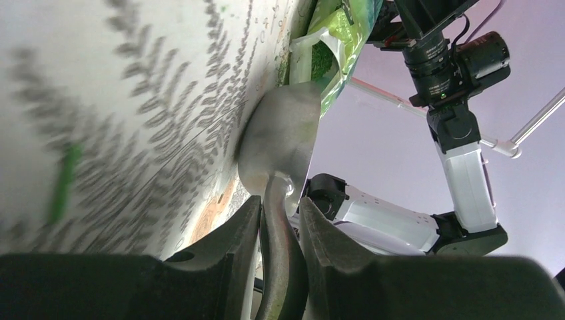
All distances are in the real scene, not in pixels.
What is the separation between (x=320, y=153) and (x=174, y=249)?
0.782 m

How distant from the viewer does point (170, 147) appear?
0.275ft

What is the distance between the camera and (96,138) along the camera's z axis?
0.169 ft

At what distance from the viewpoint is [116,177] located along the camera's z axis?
0.062 metres

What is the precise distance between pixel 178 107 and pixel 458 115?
0.462 m

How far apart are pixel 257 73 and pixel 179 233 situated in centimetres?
9.3

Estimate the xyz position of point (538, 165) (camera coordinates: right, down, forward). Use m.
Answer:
(0.715, 0.005, 0.795)

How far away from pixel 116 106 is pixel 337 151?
843mm

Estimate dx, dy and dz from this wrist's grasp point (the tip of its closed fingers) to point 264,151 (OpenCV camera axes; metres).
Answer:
(-0.009, -0.025, 0.009)

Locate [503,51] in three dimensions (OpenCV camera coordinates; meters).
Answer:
(0.307, -0.157, 0.396)

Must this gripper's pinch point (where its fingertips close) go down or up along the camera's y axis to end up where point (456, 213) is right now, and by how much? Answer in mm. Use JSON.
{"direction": "down", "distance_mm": 75}

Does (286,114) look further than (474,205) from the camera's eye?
No

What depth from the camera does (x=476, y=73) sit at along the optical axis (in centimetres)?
40.9

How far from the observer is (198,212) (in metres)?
0.141

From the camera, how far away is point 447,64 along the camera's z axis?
413 mm

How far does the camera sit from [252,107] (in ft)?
0.587

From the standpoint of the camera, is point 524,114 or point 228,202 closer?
point 228,202

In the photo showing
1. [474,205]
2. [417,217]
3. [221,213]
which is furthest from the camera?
[417,217]

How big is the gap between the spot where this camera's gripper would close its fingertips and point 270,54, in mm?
88

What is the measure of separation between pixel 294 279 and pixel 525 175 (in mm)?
995

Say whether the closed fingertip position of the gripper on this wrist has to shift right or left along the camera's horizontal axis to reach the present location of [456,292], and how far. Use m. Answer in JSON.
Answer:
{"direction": "right", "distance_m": 0.021}

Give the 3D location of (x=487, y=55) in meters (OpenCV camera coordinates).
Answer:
(0.287, -0.152, 0.399)

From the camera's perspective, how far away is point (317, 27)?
22.7cm

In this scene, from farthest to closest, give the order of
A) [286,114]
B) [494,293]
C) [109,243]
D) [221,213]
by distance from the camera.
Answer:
1. [221,213]
2. [286,114]
3. [109,243]
4. [494,293]

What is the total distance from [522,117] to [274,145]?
2.854 feet

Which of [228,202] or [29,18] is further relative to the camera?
[228,202]

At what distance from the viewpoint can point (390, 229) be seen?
555 millimetres
